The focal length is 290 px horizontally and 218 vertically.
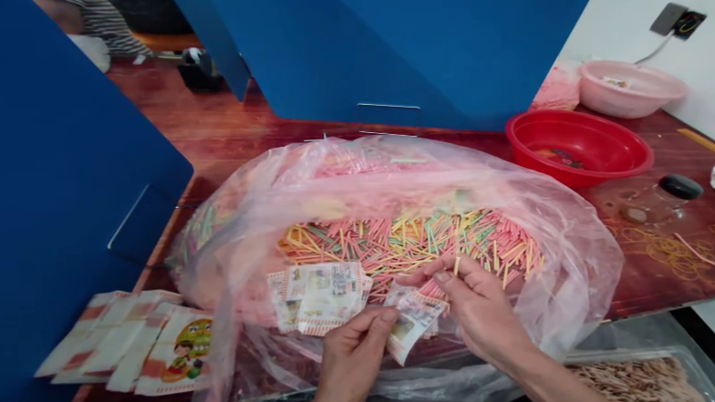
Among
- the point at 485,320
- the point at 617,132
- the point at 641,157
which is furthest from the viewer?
the point at 617,132

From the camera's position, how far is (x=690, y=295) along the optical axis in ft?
1.090

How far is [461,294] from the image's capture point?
244 mm

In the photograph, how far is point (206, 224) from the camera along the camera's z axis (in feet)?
1.455

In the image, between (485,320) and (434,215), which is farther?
(434,215)

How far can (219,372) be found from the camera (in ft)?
1.072

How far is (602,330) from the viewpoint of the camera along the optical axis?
81.1cm

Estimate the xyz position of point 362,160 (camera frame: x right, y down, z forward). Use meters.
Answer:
(0.012, -0.088, 0.499)

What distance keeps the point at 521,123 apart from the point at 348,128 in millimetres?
409

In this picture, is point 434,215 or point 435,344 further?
point 434,215

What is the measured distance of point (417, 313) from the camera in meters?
0.283

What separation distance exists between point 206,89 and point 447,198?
808 mm

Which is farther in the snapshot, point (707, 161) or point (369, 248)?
point (707, 161)

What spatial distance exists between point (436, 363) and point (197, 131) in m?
0.789

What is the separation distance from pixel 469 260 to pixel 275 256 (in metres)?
0.270

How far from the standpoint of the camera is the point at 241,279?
0.360 meters

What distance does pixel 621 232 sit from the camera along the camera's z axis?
1.425ft

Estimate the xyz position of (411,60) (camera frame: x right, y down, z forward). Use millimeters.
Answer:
(108, -363, 575)

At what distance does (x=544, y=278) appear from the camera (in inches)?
14.86

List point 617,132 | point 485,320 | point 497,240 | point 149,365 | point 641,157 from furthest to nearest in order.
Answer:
point 617,132
point 641,157
point 497,240
point 149,365
point 485,320

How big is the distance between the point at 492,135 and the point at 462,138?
79 mm

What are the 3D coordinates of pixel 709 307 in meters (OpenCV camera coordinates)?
(1.251, 0.506, 0.700)

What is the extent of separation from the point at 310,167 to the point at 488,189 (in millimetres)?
280
